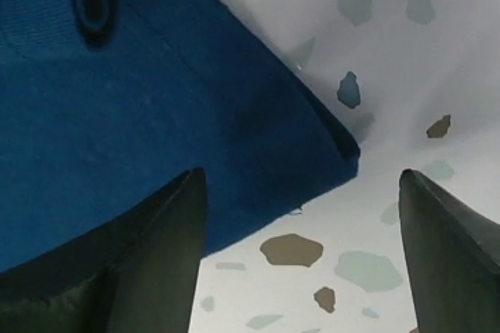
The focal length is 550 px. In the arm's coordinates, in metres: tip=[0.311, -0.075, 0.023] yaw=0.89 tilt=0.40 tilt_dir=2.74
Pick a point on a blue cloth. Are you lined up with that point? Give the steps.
Blue cloth: at (36, 87)
Spot straight below the gripper: (306, 159)
Offset right in the picture ~ -0.081 m
Offset up in the picture ~ 0.018 m
Picture right, in the arm's axes = (cos(yaw), sin(yaw)) = (cos(0.89), sin(0.89)) = (0.629, 0.777)
Picture up, in the arm's axes = (-sin(yaw), cos(yaw)) = (-0.777, 0.629)
Move = offset right * picture right + offset up * picture up = -0.081 * (0.629, 0.777) + 0.018 * (-0.777, 0.629) = (-0.065, -0.052) m
Target = tip + move = (0.311, -0.075) + (-0.065, -0.052) = (0.246, -0.127) m
Length of the move = sqrt((-0.065)**2 + (-0.052)**2) = 0.083 m
Lined up (within 0.02 m)? 0.083 >= 0.02, so no
